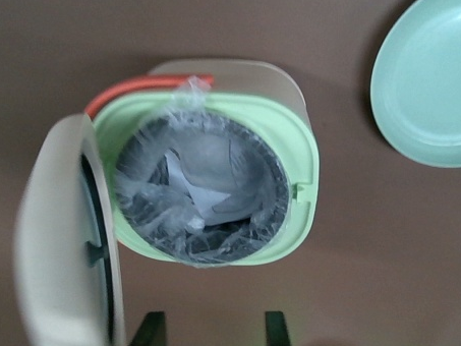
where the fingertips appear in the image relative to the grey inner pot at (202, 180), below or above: below
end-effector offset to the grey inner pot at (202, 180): left 2 cm, then up 4 cm, then forward 16 cm
